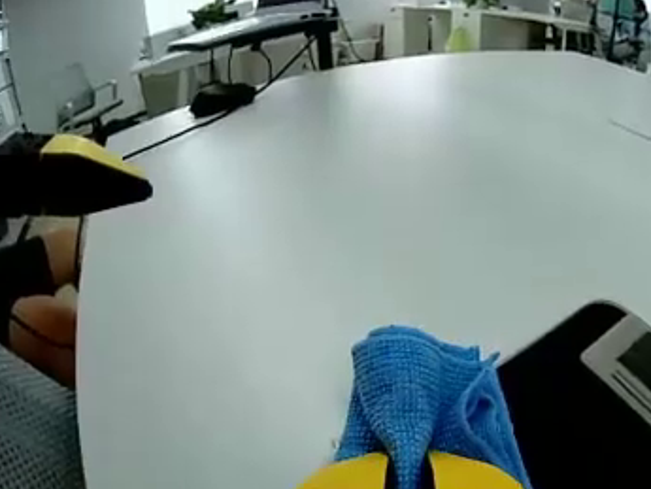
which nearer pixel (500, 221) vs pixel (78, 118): Pixel (500, 221)
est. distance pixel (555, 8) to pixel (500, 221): 188.4 inches
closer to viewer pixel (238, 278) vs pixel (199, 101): Pixel (238, 278)
